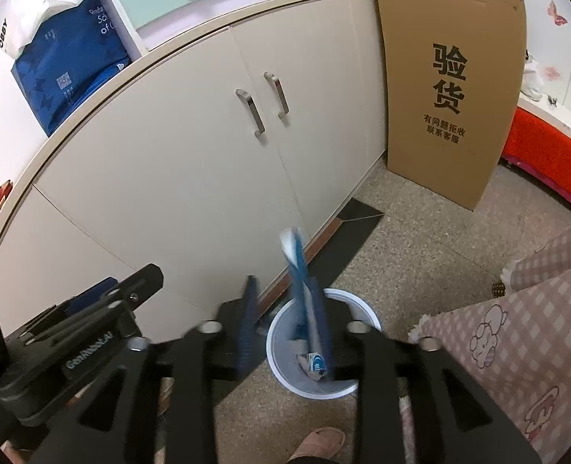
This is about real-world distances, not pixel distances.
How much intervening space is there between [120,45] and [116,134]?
262 millimetres

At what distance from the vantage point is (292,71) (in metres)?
0.40

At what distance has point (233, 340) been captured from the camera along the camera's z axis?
75 millimetres

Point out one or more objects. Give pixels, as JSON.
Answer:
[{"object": "bin", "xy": [355, 304]}, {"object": "pink slipper", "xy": [316, 443]}, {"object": "wrapper", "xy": [305, 293]}]

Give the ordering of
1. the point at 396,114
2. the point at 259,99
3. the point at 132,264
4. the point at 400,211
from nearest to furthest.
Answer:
the point at 132,264 → the point at 259,99 → the point at 396,114 → the point at 400,211

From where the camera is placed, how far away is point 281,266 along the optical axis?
29.31 inches

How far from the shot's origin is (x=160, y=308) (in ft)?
1.49

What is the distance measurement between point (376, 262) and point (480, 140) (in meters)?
0.55

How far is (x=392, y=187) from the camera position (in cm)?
90.1

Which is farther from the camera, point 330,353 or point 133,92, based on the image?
point 133,92

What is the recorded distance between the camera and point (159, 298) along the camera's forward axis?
1.448ft

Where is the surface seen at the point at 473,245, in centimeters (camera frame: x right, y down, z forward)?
(68.4, 5.7, 67.8)

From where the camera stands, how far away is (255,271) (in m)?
0.65

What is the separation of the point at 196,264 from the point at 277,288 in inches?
14.74

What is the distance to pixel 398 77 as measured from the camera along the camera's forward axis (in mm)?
580

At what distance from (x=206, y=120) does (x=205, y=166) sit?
0.08 metres

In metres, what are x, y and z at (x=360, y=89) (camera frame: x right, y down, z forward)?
(0.220, -0.412, 0.590)

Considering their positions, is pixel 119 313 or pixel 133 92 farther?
pixel 133 92
